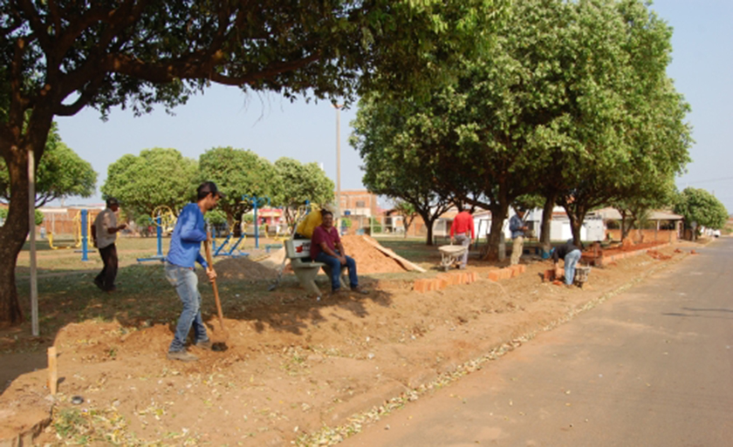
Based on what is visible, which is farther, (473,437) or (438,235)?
(438,235)

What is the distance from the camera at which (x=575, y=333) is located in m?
8.88

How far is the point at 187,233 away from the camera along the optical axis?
563 centimetres

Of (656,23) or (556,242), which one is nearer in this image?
(656,23)

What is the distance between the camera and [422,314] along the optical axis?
8.92 metres

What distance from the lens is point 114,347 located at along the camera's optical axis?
5824 mm

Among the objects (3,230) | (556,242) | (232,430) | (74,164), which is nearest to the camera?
(232,430)

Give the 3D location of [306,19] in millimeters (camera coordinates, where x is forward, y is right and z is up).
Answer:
(7359, -791, 2704)

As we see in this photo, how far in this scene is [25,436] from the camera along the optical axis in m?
3.70

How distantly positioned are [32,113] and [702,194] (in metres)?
72.8

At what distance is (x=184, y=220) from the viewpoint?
223 inches

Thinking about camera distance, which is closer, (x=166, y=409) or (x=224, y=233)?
(x=166, y=409)

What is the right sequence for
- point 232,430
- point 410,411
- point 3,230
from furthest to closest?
point 3,230 > point 410,411 > point 232,430

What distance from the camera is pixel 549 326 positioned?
31.2ft

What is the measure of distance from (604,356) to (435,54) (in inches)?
199

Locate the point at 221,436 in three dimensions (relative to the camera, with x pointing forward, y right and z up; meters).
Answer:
(4.33, -1.13, -1.67)

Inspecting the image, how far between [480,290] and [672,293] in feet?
19.0

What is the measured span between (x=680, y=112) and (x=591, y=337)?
16171 millimetres

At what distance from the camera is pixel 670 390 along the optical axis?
5828 millimetres

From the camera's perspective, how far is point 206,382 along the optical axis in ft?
17.0

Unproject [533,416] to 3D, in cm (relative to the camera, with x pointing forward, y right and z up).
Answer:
(508, 153, -177)

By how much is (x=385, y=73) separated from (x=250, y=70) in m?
2.19

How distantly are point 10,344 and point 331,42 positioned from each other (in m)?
5.51
